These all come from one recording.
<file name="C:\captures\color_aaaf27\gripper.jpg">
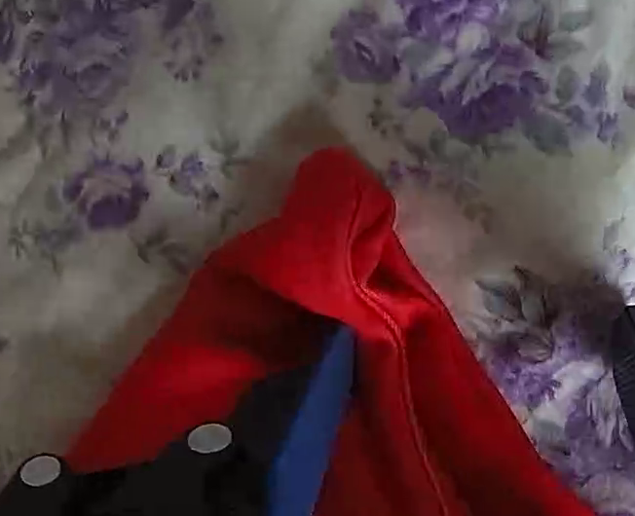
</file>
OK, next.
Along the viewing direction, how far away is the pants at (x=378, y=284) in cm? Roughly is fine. 11 cm
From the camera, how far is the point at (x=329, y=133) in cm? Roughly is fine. 12 cm
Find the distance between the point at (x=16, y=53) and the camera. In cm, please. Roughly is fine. 14 cm
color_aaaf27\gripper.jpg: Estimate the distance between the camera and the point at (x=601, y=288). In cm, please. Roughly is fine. 10 cm
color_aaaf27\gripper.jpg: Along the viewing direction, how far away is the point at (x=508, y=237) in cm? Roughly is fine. 11 cm
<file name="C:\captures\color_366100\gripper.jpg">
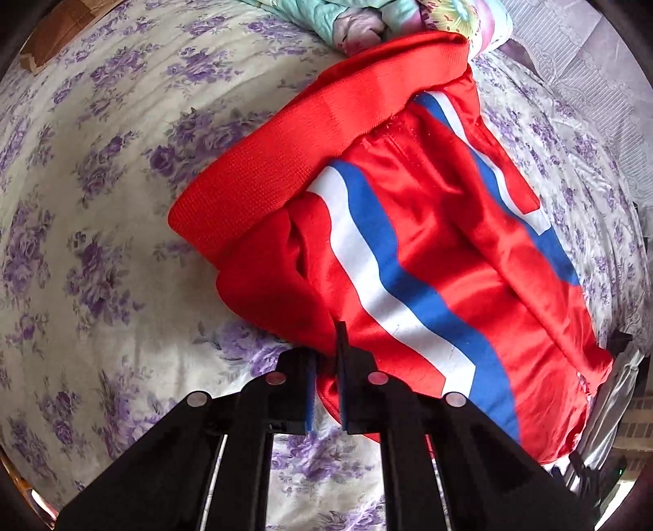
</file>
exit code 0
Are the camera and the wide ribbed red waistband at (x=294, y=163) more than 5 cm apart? yes
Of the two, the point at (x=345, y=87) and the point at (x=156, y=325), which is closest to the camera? the point at (x=156, y=325)
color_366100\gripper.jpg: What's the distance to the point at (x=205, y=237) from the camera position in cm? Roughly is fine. 10 cm
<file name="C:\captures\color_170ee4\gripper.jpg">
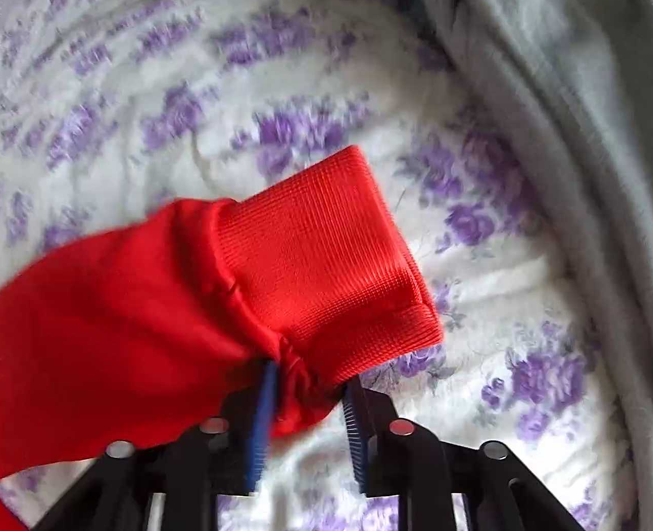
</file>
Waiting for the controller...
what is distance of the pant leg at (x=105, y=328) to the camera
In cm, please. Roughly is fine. 10 cm
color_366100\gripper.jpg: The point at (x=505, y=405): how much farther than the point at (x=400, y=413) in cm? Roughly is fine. 8 cm
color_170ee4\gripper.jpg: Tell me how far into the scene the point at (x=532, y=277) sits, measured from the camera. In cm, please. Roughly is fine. 11 cm
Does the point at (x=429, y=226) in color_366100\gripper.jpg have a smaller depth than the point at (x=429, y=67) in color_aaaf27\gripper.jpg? no
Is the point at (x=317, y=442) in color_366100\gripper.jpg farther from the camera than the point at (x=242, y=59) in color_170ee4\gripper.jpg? no
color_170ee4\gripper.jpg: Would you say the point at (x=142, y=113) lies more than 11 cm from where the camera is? yes
